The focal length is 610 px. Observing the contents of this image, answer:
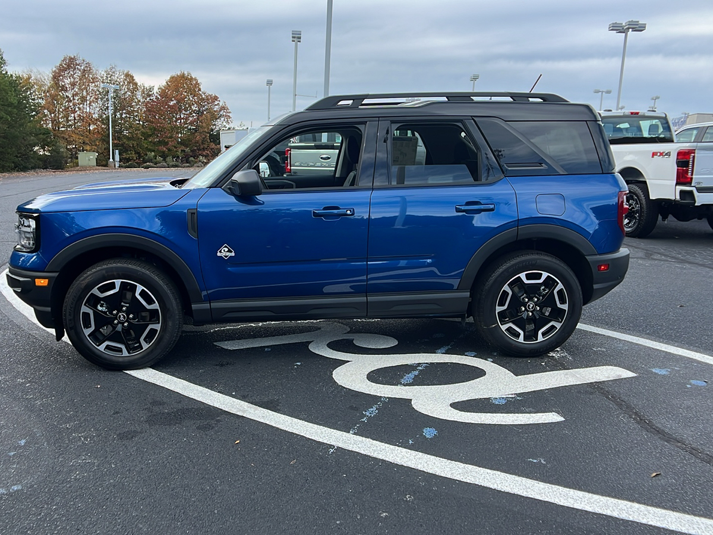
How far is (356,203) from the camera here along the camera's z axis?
4333 millimetres

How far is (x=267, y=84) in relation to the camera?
7172 centimetres

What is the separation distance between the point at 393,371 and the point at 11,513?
2.52m

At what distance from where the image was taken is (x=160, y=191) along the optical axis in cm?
433

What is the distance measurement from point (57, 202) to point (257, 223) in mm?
1407

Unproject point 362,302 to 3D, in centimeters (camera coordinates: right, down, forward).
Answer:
(4, 25, 444)

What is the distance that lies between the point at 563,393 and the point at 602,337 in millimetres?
1474

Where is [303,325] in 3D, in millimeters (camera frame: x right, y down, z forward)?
(-486, 529, 5604)

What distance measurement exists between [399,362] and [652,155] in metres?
8.05

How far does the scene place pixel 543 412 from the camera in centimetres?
376

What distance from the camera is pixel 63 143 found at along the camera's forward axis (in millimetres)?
61445

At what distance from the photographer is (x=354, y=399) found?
391 cm

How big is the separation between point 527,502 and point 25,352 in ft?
12.7

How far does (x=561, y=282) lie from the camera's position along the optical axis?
463 centimetres

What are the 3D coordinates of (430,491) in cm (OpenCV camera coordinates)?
(34, 104, 286)

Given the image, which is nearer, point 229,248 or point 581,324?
point 229,248

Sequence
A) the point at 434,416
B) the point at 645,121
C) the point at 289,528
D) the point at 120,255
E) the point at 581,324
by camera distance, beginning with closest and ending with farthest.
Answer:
the point at 289,528 < the point at 434,416 < the point at 120,255 < the point at 581,324 < the point at 645,121

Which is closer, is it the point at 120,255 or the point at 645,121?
the point at 120,255

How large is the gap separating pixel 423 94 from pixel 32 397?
354cm

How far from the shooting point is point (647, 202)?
35.8 ft

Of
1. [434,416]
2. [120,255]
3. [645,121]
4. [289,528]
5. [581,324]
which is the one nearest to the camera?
[289,528]

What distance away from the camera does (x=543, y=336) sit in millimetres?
4705
